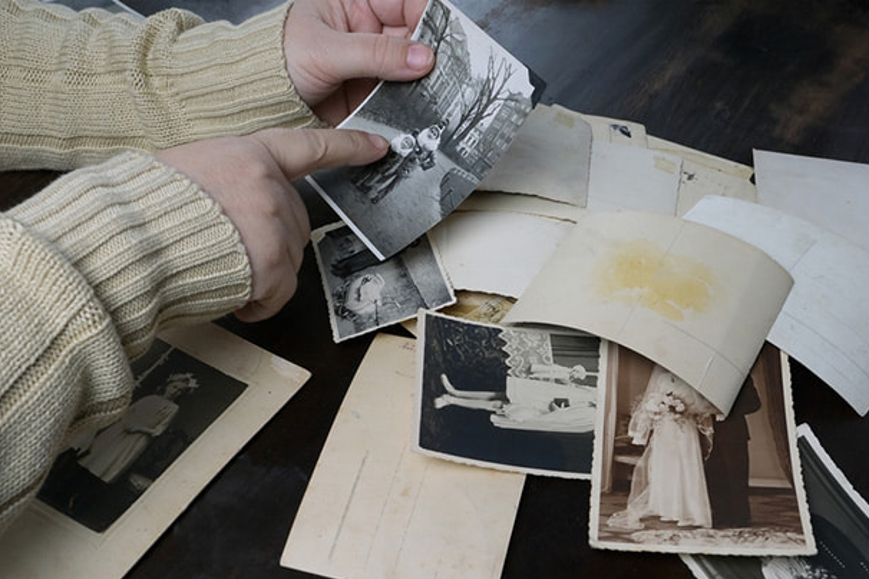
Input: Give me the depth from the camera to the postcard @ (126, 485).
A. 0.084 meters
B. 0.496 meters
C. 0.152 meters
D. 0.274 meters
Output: B. 0.496 meters
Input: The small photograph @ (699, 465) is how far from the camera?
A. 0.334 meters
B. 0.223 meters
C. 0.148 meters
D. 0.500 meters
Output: D. 0.500 meters
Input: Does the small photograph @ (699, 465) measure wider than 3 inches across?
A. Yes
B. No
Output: A. Yes
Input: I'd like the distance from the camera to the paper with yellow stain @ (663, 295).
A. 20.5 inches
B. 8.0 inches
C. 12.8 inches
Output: A. 20.5 inches
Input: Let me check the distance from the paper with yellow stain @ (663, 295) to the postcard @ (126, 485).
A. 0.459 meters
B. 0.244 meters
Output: B. 0.244 meters
